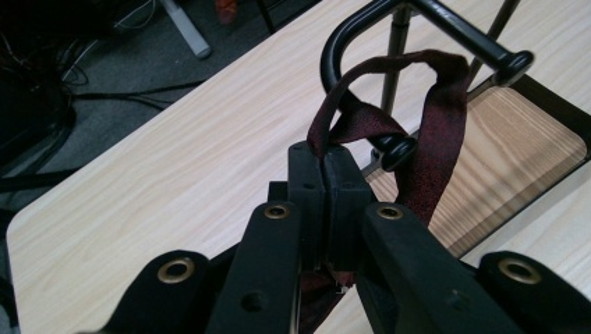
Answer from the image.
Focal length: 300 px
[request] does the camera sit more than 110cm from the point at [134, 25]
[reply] yes
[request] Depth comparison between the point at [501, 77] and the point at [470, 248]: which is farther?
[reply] point at [470, 248]
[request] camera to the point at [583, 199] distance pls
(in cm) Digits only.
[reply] 24.0
